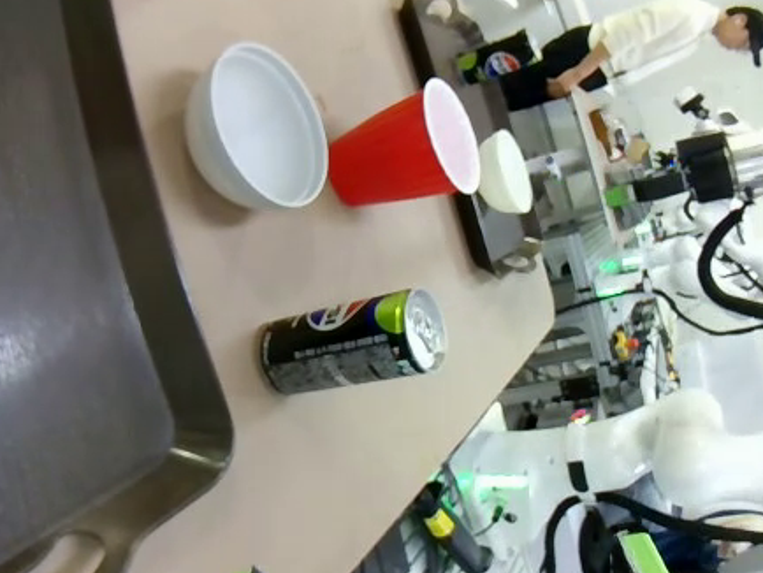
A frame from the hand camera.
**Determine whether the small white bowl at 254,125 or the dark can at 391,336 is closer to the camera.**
dark can

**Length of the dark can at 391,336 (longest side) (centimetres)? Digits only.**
12.7

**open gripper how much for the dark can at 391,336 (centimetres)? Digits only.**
5.0

